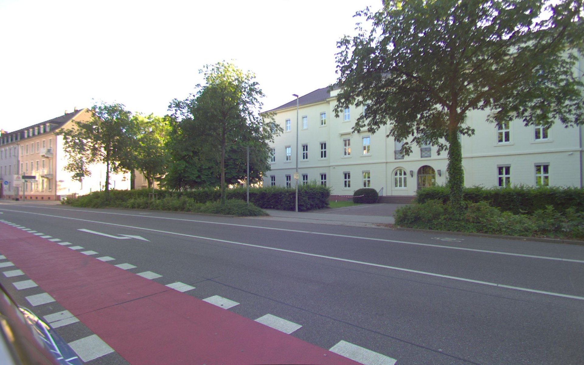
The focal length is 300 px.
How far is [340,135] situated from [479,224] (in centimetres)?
2817

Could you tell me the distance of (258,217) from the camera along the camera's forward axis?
18644 mm

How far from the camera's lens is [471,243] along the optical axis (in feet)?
29.0

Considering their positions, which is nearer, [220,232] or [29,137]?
[220,232]

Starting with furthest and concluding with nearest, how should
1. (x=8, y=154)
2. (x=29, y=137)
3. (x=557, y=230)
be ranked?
(x=8, y=154), (x=29, y=137), (x=557, y=230)

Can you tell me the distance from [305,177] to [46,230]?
33.1m

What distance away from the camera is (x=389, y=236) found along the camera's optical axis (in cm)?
1000

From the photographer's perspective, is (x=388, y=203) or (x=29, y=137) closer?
(x=388, y=203)

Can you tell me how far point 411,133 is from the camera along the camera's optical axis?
41.2 feet

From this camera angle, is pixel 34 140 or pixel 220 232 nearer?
pixel 220 232

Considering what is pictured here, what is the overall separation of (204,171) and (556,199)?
28.7 m

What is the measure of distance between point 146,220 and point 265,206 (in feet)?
33.6

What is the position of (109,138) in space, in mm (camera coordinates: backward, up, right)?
(-30109, 4113, -17648)

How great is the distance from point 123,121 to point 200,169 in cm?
924

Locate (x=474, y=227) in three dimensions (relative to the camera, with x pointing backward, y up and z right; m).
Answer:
(-10.74, -1.58, 6.61)

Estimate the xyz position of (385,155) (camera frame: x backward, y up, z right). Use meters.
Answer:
(-34.37, 2.87, 11.11)

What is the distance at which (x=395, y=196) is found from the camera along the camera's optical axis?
3372 cm

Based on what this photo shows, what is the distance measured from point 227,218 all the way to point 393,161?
2235 centimetres

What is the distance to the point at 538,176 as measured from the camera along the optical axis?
25668mm

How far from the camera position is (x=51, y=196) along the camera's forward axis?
51358 mm

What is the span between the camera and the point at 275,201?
23.9 meters

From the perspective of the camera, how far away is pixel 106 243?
27.6 ft

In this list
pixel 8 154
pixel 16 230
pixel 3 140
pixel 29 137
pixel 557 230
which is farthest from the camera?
pixel 3 140
